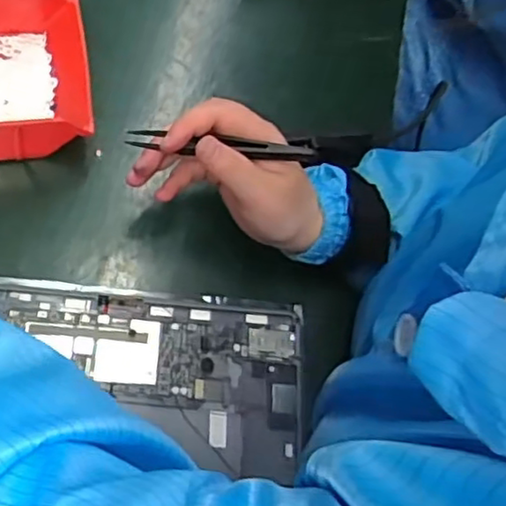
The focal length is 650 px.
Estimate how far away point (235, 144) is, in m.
0.375
